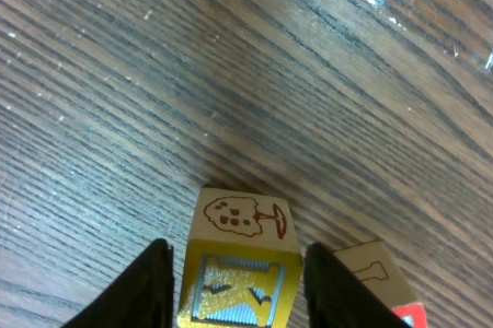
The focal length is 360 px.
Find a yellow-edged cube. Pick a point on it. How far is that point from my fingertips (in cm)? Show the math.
Where the fingertips would meet: pixel (247, 260), depth ≈ 9.5 cm
Yellow-edged cube: pixel (242, 272), depth ≈ 9.1 cm
Forward = object depth - fingertip depth = 9.1 - 9.5 = -0.4 cm
Right of the fingertips ≈ -0.1 cm
Down from the fingertips ≈ 0.2 cm
Total distance = √(forward² + right² + down²) = √((-0.4)² + (-0.1)² + 0.2²) = 0.5 cm
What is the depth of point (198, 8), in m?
0.104
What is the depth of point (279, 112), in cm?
11.3
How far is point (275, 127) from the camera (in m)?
0.114
